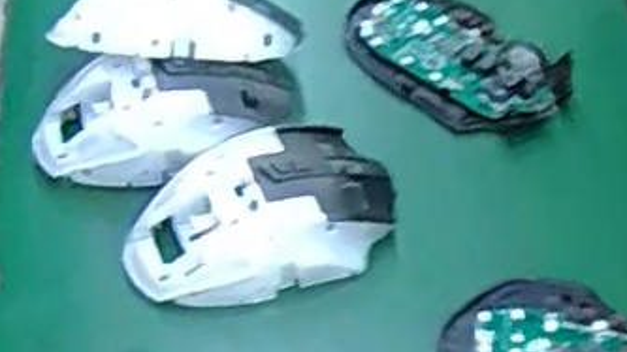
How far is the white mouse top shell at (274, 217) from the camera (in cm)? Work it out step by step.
Edge pixels: (121, 256), (392, 179)
Real size ≈ 11.8 cm
Apparent size = √((392 − 121)² + (256 − 179)²) = 282 px
Focal length ≈ 1090 px
Distance from the camera = focal length × real size ÷ apparent size = 1090 × 11.8 ÷ 282 = 45.6 cm
